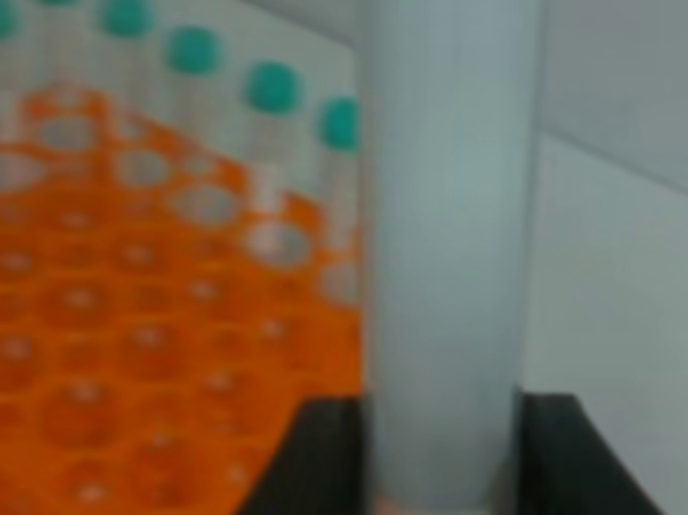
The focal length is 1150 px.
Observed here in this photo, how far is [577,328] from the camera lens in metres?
0.486

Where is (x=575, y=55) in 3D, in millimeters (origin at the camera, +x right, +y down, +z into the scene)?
(107, -93, 526)

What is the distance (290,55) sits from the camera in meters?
0.593

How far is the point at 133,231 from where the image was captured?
439 mm

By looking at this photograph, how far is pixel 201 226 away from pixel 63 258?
5.3 centimetres

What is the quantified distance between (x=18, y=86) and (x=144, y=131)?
0.170 ft

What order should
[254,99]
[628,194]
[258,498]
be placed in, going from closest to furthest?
[258,498], [254,99], [628,194]

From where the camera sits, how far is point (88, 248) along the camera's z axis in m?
0.429

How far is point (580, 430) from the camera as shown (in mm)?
109

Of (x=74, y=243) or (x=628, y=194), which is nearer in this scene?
(x=74, y=243)

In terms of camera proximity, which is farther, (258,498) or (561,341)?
(561,341)

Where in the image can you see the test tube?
[452, 203]

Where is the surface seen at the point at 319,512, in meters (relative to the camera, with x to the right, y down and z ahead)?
(-0.002, 0.021, 0.099)

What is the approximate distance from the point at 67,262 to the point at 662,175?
0.283 metres

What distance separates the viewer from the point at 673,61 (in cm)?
50.1

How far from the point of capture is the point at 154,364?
395mm

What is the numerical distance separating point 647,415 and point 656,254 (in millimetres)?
94

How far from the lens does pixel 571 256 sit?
51.4cm

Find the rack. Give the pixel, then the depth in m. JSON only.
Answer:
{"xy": [19, 317], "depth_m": 0.403}
